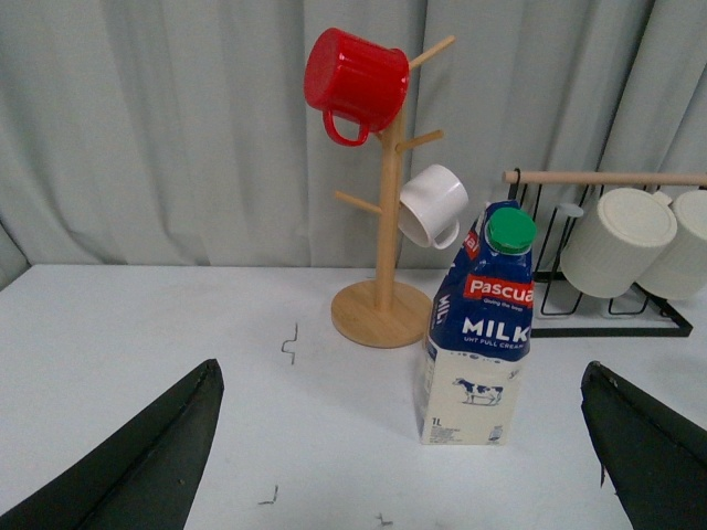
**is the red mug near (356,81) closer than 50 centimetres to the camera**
Yes

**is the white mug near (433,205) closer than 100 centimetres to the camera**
Yes

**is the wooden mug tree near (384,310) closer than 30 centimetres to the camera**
No

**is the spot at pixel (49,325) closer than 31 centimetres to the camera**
No

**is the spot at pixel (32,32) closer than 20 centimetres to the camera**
No

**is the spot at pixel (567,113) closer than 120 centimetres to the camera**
Yes

